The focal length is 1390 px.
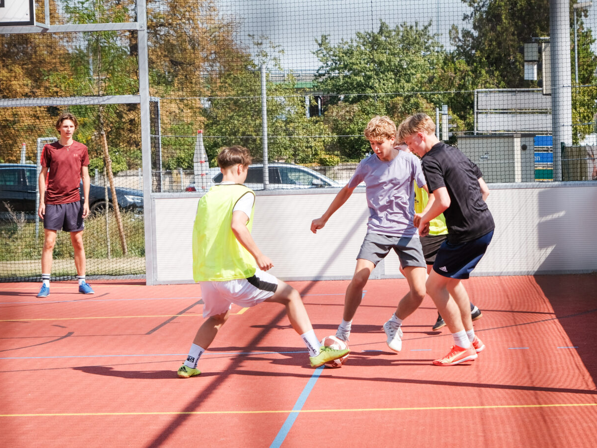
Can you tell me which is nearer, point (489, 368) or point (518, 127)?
point (489, 368)

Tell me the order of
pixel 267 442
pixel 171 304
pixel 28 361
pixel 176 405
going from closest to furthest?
pixel 267 442 < pixel 176 405 < pixel 28 361 < pixel 171 304

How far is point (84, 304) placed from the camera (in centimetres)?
1623

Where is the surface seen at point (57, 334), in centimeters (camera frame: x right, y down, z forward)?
(-226, 103, 1305)

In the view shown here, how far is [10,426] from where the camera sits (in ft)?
26.7

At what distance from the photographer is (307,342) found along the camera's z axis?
967 centimetres

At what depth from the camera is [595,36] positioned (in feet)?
60.9

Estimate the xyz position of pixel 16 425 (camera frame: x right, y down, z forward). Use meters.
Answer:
(-1.65, 1.18, 8.17)

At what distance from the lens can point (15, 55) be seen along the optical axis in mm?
27231

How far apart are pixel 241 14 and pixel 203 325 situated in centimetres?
943

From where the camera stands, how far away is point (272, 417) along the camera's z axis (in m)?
8.03

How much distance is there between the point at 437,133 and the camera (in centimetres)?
2109

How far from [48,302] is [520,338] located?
7168mm

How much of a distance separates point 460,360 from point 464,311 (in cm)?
46

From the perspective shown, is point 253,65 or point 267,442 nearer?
point 267,442

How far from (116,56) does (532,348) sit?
14.7 m

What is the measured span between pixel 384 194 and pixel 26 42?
62.0 ft

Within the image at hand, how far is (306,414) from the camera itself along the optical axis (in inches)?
317

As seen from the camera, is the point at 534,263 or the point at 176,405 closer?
the point at 176,405

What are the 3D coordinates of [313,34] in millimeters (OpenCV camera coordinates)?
(196, -2506, 18389)

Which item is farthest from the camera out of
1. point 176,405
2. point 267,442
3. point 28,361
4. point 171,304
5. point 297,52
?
point 297,52

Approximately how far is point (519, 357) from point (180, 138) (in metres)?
10.7

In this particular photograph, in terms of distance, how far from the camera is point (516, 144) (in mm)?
19188
